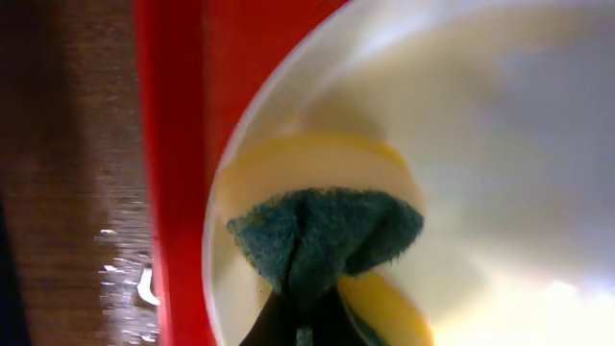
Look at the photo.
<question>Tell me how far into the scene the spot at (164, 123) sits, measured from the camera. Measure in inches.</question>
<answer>Roughly 4.3 inches from the viewpoint.</answer>
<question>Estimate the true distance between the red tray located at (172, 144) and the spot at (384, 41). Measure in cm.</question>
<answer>I'd say 7.9 centimetres.</answer>
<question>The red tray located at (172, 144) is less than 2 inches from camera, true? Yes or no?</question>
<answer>No.</answer>
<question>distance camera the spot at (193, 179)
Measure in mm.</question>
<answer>Roughly 112 millimetres.</answer>
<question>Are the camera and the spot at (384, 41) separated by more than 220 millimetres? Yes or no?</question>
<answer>No.</answer>
